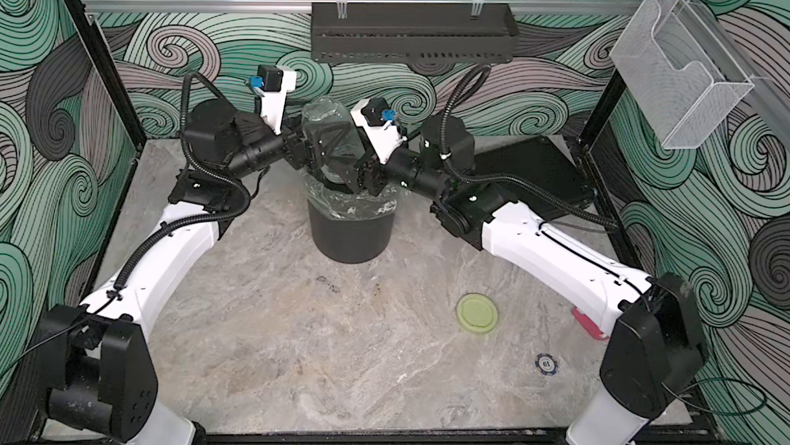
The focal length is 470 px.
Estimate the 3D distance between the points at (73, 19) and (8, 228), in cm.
45.5
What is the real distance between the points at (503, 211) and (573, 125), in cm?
80.2
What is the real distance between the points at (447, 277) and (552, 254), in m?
0.471
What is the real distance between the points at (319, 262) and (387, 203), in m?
0.272
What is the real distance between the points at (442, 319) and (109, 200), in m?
0.817
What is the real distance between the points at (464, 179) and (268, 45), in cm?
62.9
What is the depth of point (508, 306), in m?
0.937
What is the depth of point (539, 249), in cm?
53.7
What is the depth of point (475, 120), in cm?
124.2
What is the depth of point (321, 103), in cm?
73.7
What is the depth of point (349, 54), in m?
1.057
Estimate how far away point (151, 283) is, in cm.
48.5
